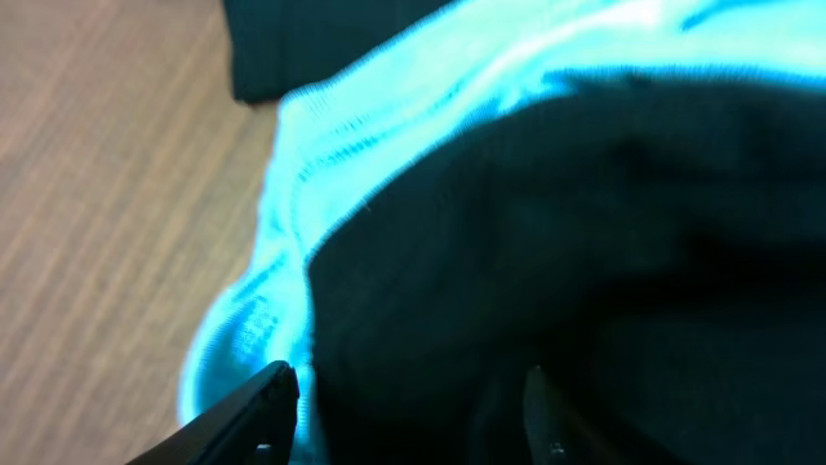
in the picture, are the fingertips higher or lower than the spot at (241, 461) higher
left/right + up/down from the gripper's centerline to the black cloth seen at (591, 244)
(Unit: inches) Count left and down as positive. -1.9, -0.9
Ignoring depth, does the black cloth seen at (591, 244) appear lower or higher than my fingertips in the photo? higher
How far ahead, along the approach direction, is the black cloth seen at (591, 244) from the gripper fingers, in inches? 1.0
